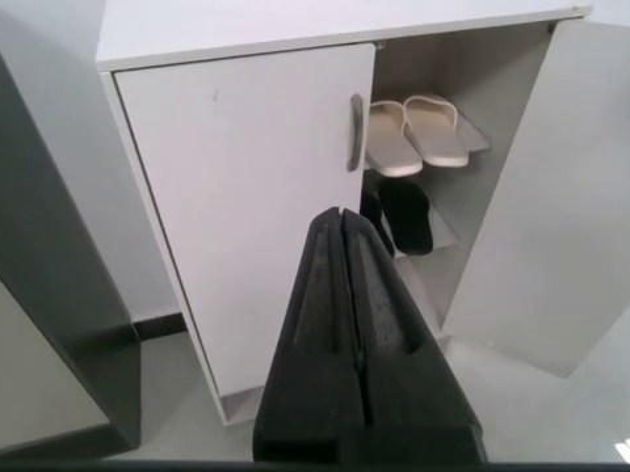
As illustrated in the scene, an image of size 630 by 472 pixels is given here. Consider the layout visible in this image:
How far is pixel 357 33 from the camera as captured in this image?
446 mm

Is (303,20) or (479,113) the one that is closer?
(303,20)

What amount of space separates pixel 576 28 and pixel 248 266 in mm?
535

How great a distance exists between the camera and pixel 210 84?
0.437 meters

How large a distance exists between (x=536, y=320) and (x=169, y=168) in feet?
2.492

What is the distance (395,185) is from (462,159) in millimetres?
290

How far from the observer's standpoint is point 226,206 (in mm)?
546

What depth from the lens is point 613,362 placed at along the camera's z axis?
1118 millimetres

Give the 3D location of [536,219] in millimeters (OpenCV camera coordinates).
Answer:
(371, -27, 728)

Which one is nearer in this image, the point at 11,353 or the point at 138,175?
the point at 138,175

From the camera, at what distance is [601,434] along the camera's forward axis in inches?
39.18

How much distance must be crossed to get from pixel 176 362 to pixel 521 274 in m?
0.815

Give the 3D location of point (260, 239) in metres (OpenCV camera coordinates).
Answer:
(-0.077, 0.005, 0.599)

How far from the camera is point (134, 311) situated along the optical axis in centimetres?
105.6

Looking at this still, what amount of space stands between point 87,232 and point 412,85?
721 mm

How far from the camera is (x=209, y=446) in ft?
3.075

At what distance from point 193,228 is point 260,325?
0.252 m

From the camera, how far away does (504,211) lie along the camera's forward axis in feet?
2.424

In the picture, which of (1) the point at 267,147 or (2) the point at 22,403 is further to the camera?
(2) the point at 22,403

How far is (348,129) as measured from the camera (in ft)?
1.708

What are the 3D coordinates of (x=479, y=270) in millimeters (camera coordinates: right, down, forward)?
(316, 68, 831)
